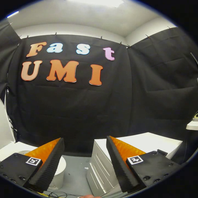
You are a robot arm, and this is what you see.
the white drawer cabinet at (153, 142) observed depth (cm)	61.8
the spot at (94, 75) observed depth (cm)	124.4
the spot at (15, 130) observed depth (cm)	94.7
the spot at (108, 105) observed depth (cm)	132.1
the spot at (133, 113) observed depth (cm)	141.1
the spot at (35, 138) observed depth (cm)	105.4
